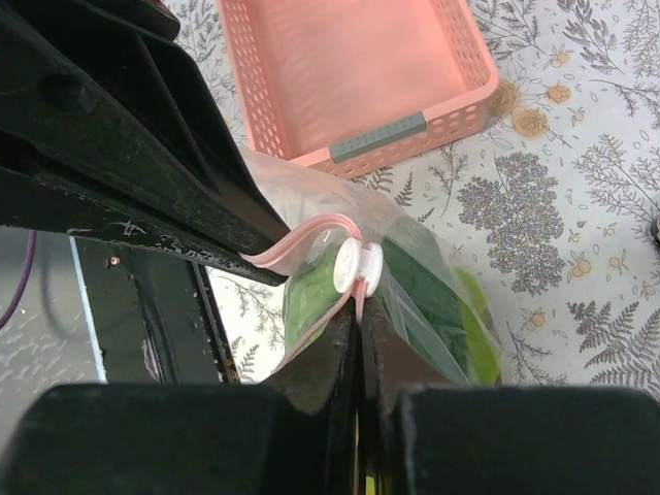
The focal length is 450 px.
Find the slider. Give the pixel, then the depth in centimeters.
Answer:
[357,266], 12.3 centimeters

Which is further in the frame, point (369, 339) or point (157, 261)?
point (157, 261)

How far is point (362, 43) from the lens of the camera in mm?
478

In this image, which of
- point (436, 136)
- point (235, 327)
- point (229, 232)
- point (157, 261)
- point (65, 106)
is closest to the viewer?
point (65, 106)

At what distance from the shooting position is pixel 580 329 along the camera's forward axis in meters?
0.35

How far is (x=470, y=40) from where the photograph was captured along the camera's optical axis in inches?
14.25

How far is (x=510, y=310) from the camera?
14.53 inches

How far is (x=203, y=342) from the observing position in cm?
44.9

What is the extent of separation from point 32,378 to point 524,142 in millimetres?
562

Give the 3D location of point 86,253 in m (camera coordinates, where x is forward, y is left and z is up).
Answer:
(0.517, 0.271, -0.006)

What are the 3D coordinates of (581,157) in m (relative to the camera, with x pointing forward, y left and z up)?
(0.382, -0.224, 0.081)

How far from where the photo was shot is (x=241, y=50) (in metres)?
0.45

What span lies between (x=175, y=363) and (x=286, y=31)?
38.0 cm

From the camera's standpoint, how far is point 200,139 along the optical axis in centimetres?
14.9

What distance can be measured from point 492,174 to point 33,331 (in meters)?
0.52

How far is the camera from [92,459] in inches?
1.24

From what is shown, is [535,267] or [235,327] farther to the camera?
[235,327]

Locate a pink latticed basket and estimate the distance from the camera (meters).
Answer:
(355,72), 0.471 meters

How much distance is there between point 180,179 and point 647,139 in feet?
1.35
